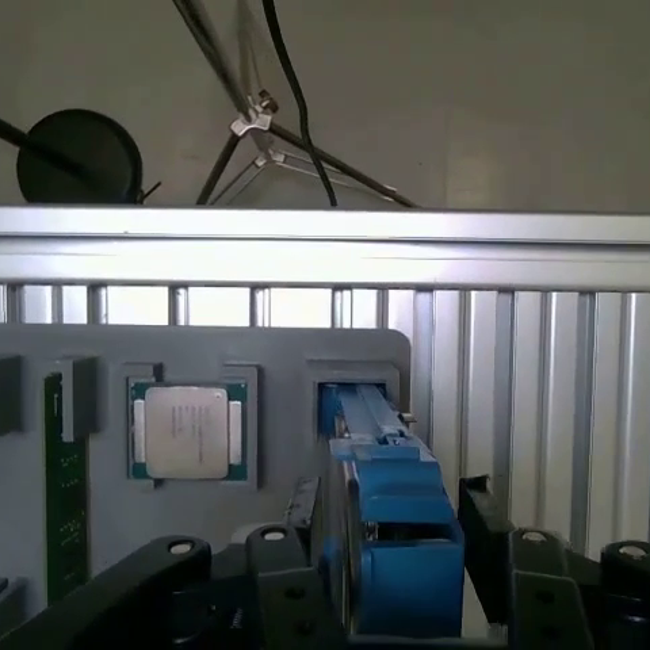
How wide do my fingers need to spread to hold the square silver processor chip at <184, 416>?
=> 3.8 cm
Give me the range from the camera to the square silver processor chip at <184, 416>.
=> 23.8 cm
